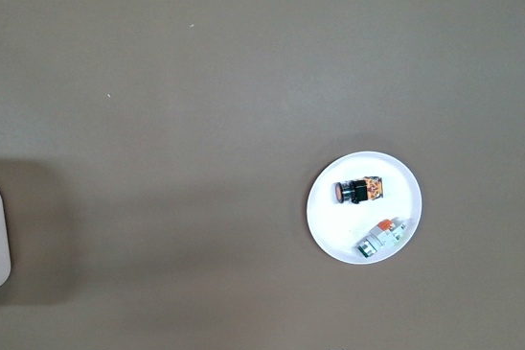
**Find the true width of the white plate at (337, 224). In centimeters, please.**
18.6

